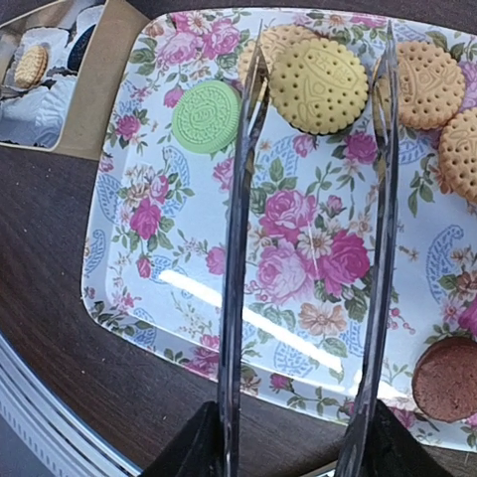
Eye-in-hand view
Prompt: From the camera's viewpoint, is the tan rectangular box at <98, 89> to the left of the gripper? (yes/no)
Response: Yes.

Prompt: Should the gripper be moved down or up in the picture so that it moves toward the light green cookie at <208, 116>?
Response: Up.

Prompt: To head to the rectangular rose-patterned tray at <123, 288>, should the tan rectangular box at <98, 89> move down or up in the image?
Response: Down.

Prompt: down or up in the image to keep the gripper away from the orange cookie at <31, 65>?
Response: Down.

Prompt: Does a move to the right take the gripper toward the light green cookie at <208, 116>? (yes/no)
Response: No.

